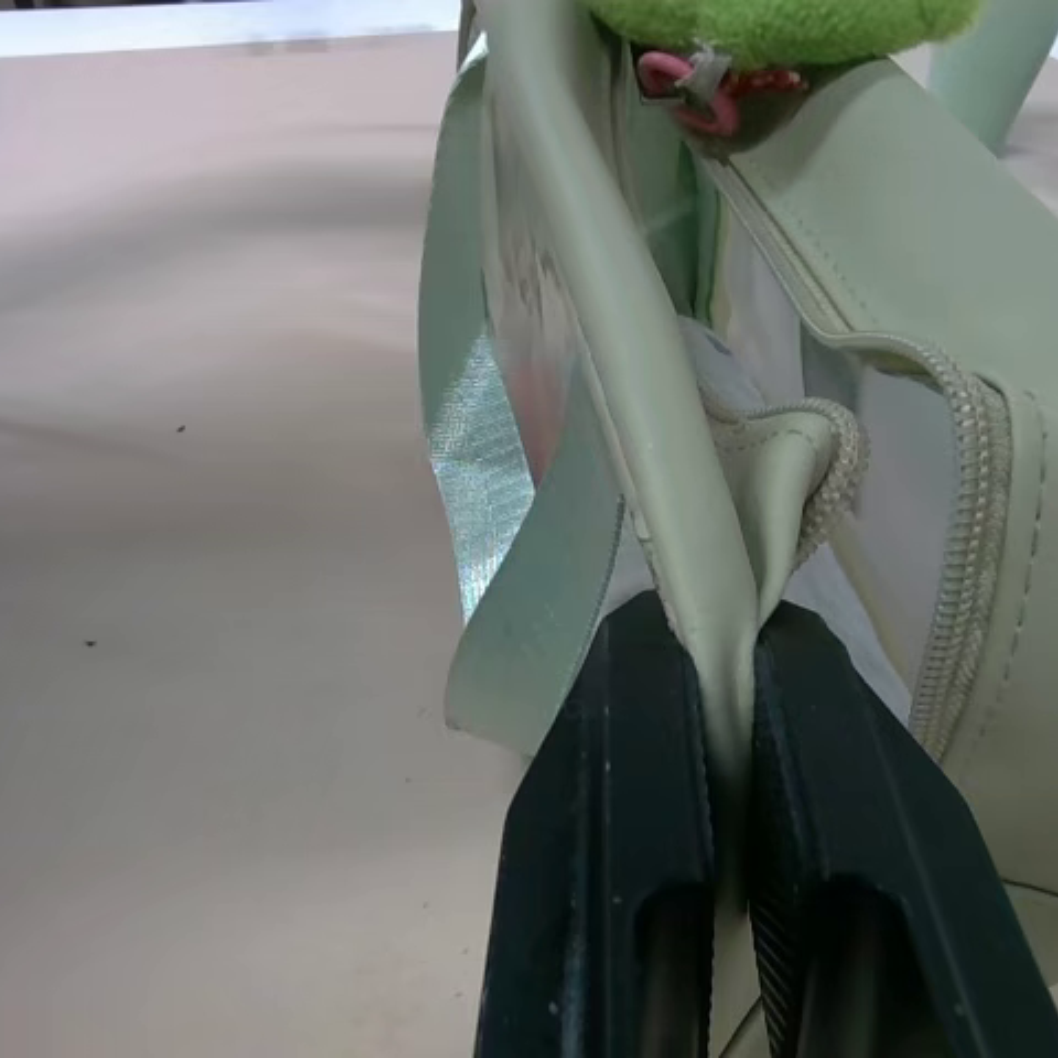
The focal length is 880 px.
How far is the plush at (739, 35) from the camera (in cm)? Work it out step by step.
Physical span ≈ 5.4 cm
Endpoints: (622, 35), (951, 35)
Apparent span = 951 - 622 = 329 px
Distance = focal length × physical span / apparent span = 880 × 5.4 / 329 = 14.4 cm
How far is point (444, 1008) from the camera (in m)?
0.177
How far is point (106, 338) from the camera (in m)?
0.341
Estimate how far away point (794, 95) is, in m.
0.148
